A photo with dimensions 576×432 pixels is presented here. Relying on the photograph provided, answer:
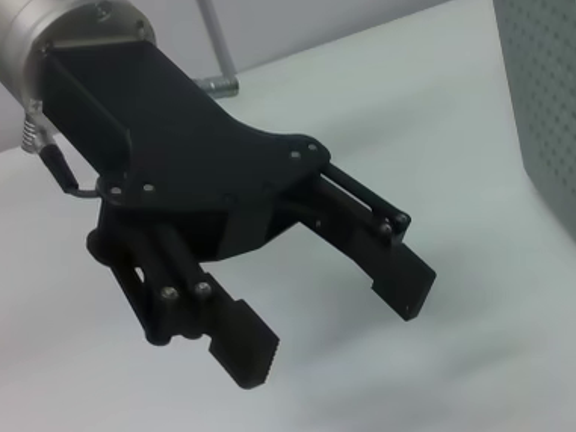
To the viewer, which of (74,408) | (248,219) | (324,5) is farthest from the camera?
(324,5)

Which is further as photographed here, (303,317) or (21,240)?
(21,240)

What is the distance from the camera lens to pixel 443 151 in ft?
1.748

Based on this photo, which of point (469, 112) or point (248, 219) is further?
point (469, 112)

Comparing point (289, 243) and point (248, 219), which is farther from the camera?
point (289, 243)

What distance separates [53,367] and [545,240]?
25.0cm

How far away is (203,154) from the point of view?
0.316 m

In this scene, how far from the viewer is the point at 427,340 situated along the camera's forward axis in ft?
1.308

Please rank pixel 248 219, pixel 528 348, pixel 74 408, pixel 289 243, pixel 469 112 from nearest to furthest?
1. pixel 248 219
2. pixel 528 348
3. pixel 74 408
4. pixel 289 243
5. pixel 469 112

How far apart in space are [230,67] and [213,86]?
0.035 m

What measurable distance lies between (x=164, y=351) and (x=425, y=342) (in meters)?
0.131

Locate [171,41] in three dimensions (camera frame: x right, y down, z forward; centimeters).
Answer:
(-9.1, -13.8, 73.1)

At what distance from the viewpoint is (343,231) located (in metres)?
0.333

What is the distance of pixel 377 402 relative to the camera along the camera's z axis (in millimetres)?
377

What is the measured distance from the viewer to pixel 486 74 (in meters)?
0.602

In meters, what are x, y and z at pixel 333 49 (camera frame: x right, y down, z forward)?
(0.036, -0.131, 0.719)

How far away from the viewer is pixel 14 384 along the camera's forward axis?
1.526ft

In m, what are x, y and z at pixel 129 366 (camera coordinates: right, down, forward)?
(-0.076, 0.073, 0.449)

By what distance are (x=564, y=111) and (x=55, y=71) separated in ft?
0.663

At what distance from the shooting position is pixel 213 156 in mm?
317

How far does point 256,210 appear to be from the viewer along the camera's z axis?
31.1 centimetres

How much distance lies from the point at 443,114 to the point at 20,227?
0.931 ft

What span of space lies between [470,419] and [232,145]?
0.141m
